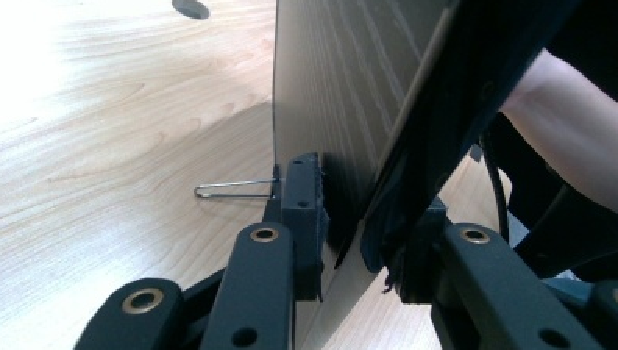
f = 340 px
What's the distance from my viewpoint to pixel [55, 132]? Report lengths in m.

0.274 metres

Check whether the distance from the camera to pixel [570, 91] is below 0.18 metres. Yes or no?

no

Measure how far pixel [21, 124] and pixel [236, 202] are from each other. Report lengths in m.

0.177 metres

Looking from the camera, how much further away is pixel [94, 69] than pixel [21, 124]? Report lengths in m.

0.063 metres

